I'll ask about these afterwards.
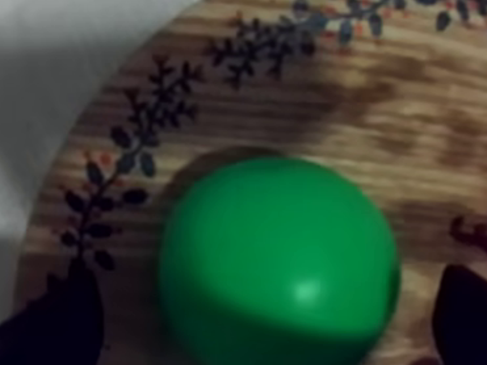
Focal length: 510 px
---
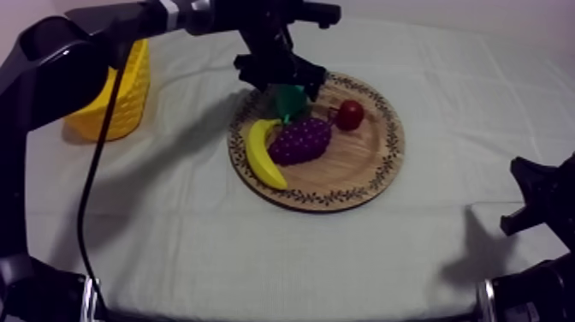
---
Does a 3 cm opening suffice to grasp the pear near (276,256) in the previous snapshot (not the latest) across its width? No.
